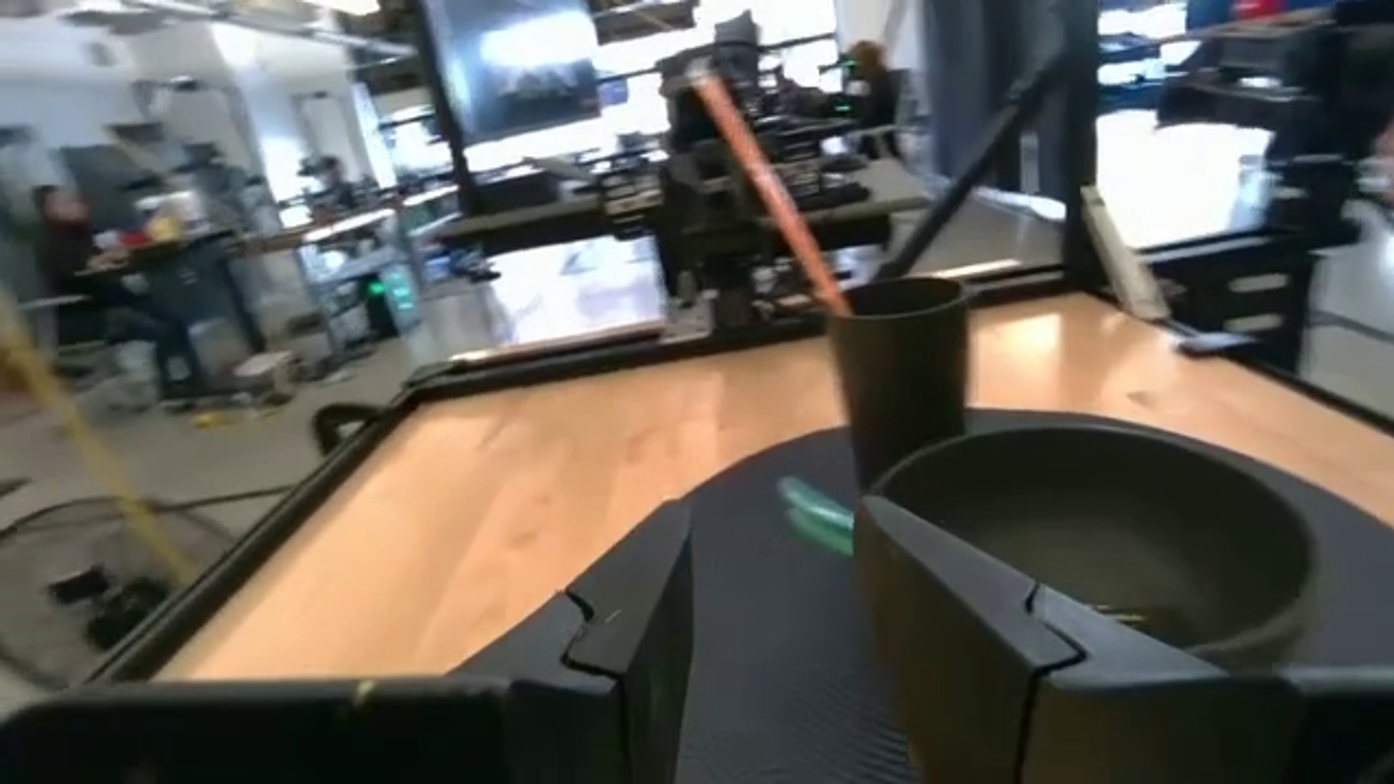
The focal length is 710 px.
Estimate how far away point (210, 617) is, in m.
0.45
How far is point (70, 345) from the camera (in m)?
4.12
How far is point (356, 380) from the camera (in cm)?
424.3
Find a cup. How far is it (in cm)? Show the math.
Location: (902, 334)
Edges: (842, 391), (966, 366)
Size in pixels = √((966 − 842)² + (391 − 366)²) = 126 px
True size ≈ 6.3 cm
Depth = focal length × true size ÷ size in pixels = 710 × 6.3 ÷ 126 = 35.5 cm
